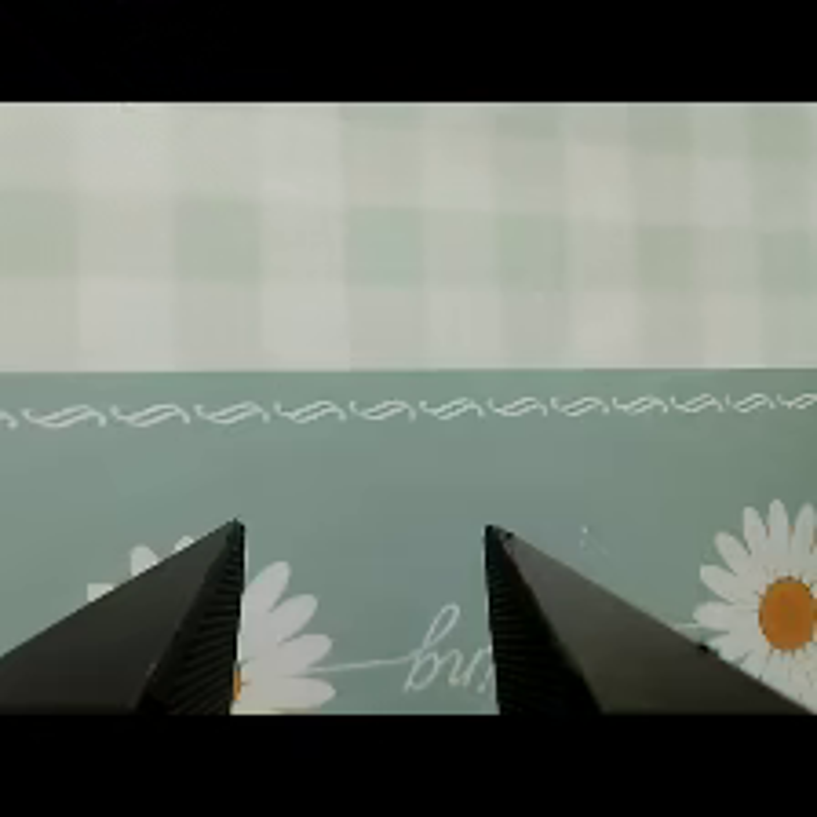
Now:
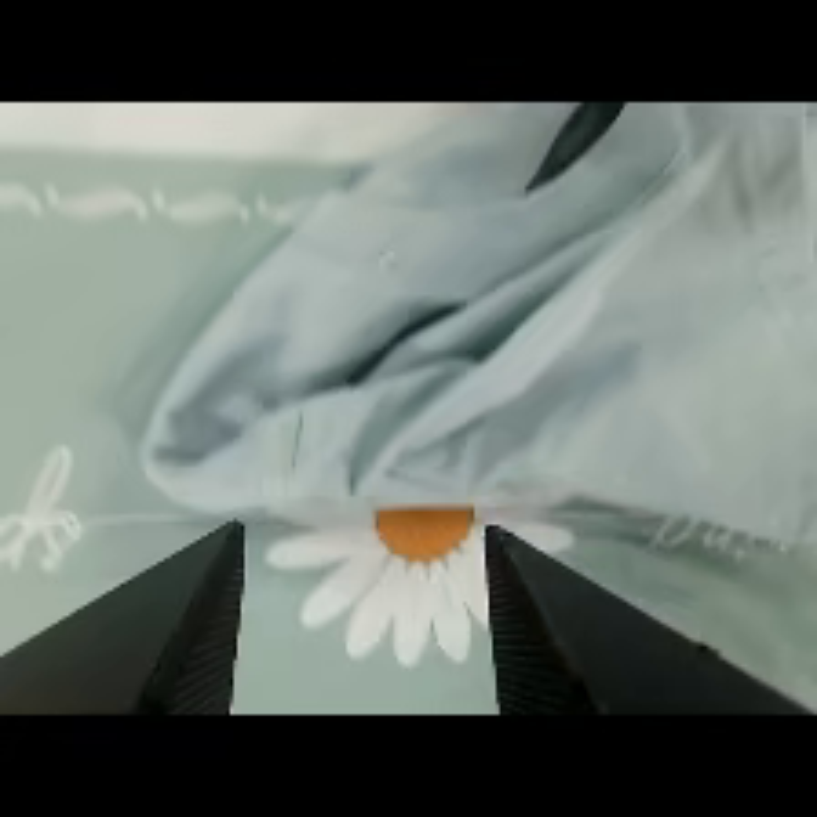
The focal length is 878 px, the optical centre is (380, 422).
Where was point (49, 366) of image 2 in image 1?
out of view
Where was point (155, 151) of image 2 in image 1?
out of view
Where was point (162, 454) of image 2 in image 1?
out of view
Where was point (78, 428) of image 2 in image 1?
out of view
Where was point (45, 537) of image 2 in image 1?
out of view
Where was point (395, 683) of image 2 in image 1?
out of view
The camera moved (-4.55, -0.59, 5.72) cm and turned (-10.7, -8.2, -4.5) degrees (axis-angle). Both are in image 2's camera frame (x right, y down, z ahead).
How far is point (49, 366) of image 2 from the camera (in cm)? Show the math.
Same point in image 1: out of view, so can't triangulate
Estimated depth ≈ 31.1 cm
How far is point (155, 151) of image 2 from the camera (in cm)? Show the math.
Same point in image 1: out of view, so can't triangulate
Estimated depth ≈ 31.5 cm
